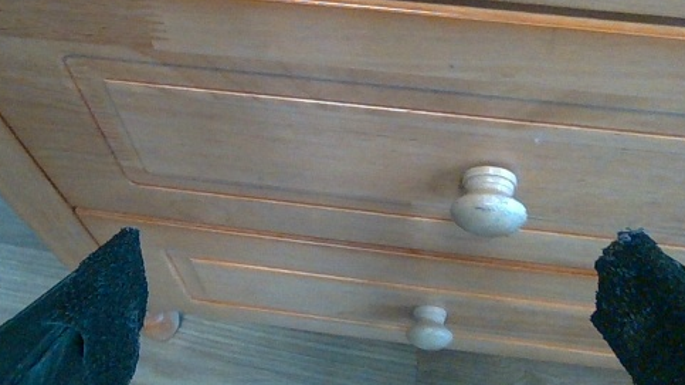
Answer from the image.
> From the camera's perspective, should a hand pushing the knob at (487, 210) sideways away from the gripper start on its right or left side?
left
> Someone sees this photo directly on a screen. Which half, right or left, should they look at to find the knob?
right
